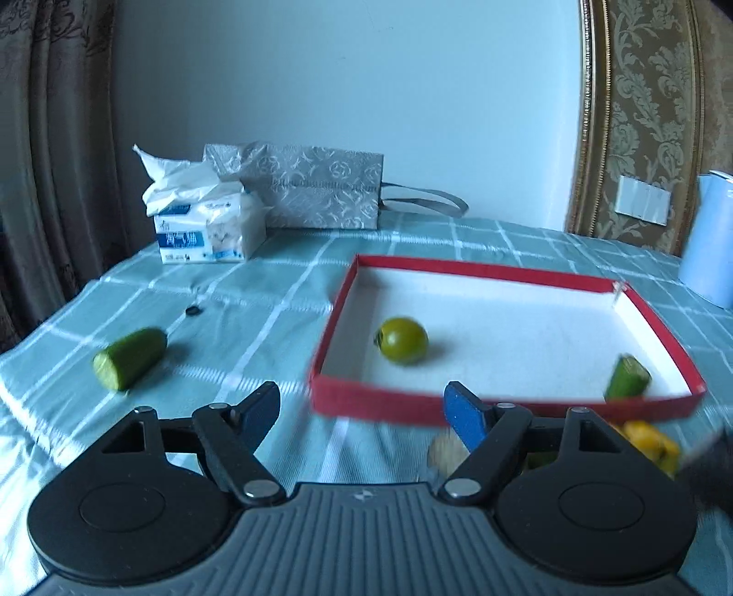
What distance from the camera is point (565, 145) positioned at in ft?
1.994

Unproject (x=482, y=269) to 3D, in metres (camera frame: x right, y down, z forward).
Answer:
(0.123, -0.038, 0.339)

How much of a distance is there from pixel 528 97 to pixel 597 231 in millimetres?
344

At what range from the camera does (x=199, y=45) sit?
2.040ft

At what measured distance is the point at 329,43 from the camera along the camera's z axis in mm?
611

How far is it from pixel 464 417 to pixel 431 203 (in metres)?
0.531

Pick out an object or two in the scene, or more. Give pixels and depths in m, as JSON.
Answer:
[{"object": "tray", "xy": [380, 406], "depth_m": 0.191}, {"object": "checked cloth", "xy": [257, 303], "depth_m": 0.325}, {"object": "round green fruit", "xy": [402, 340], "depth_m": 0.234}]

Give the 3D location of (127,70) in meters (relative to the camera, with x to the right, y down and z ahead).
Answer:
(-0.695, -0.694, 0.646)

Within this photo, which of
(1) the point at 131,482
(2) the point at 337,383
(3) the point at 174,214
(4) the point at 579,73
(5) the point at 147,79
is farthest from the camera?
(5) the point at 147,79

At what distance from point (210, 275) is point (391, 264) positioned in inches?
8.31

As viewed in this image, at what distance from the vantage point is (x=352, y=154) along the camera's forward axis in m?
0.462

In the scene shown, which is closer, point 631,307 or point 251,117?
point 631,307

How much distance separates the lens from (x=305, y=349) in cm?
26.7

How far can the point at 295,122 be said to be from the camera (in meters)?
0.715

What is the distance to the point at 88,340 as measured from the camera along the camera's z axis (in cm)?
25.7

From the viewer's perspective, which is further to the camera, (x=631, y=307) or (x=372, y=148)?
(x=372, y=148)

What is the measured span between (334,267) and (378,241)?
10.8 cm

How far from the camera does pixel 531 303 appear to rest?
1.077 feet
